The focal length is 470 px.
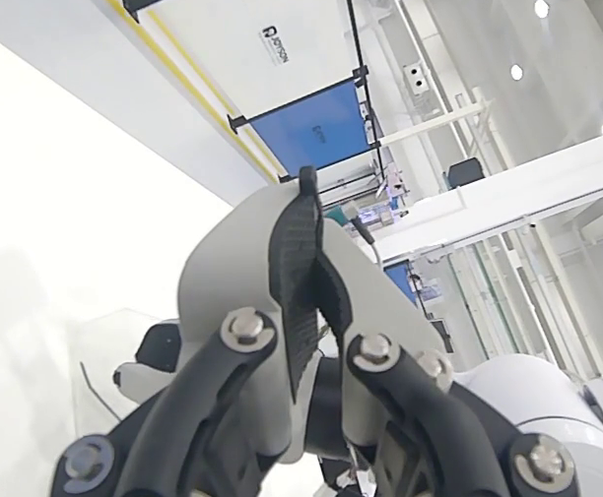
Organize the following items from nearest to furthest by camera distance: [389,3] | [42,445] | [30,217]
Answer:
[42,445]
[30,217]
[389,3]

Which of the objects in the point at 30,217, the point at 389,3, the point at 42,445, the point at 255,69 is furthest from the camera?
the point at 389,3

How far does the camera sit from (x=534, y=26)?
4453 millimetres

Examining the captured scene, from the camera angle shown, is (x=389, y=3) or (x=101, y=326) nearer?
(x=101, y=326)

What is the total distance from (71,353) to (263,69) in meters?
3.01

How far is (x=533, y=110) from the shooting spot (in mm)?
5065

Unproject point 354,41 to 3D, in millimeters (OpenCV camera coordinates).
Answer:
(347, -1355, 2997)

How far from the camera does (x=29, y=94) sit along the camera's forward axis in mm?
359

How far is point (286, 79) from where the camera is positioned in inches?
126.11

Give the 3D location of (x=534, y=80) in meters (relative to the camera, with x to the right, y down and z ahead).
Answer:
(2.551, -1.843, 4.959)

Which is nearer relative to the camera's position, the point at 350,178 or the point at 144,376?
the point at 144,376

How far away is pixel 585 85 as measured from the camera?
13.854 feet

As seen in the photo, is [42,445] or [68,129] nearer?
[42,445]

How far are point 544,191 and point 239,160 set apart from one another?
2.43 m

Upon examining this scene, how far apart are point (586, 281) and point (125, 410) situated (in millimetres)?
6109

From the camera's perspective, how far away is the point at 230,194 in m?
3.09

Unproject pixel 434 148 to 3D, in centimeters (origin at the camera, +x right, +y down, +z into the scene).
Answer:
(165.4, -125.1, 576.3)

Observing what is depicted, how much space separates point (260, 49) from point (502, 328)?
462.7 cm

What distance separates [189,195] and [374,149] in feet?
13.33

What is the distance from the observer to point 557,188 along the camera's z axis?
144.29 inches

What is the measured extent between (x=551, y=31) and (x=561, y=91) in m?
0.58

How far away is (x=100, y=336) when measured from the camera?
36.3 cm

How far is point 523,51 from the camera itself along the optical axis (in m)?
4.92
